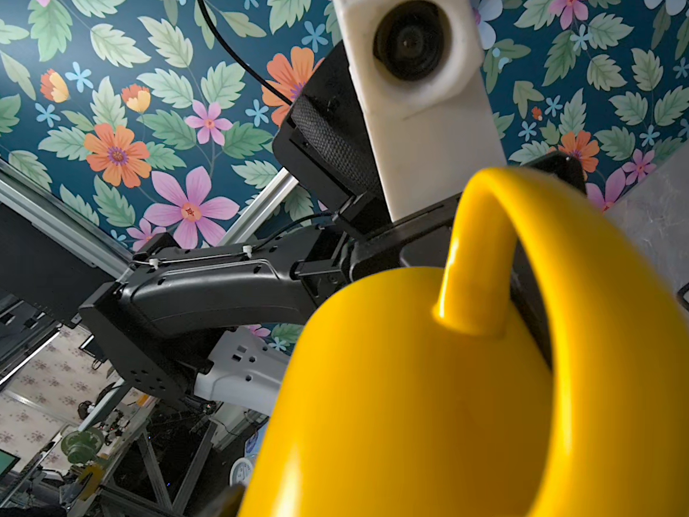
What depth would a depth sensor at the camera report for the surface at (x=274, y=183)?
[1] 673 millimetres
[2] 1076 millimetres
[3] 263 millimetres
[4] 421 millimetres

[1] 673 millimetres

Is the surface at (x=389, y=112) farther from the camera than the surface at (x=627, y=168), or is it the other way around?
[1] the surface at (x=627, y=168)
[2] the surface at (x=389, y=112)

[1] the surface at (x=627, y=168)

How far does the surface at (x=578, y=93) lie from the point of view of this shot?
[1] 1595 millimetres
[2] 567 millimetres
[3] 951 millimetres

[2] 567 millimetres

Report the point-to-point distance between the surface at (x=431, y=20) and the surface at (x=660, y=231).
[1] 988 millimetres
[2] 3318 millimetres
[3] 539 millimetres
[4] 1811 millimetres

[3] 539 millimetres

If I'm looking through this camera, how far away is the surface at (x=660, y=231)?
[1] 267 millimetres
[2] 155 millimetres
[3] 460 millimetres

[3] 460 millimetres

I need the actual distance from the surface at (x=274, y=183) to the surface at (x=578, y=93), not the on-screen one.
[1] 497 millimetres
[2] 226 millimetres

[1] 497 millimetres

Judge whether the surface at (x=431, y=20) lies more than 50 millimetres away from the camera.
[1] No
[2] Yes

[2] Yes

